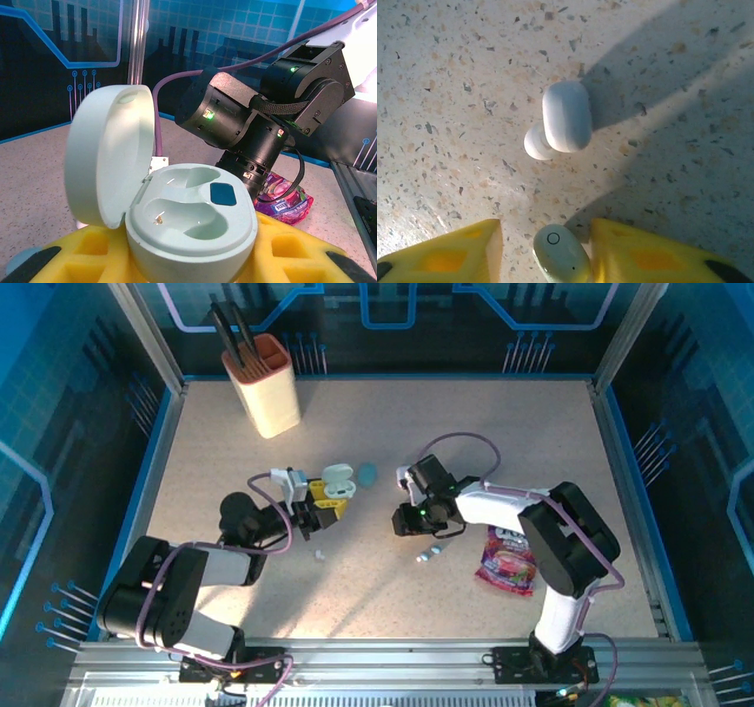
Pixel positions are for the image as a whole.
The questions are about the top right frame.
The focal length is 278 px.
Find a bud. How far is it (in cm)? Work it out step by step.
Position in the image: (560, 262)
Endpoints: (543, 275), (586, 251)
Size in pixels = √((586 − 543)² + (275 − 251)²) = 49 px
Real size ≈ 1.5 cm
Distance from the camera = focal length × real size / size in pixels = 278 × 1.5 / 49 = 8.5 cm
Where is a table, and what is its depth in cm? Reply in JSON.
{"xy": [420, 64], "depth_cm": 11.4}
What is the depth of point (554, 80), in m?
0.092
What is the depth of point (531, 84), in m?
0.096
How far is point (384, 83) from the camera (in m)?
0.124
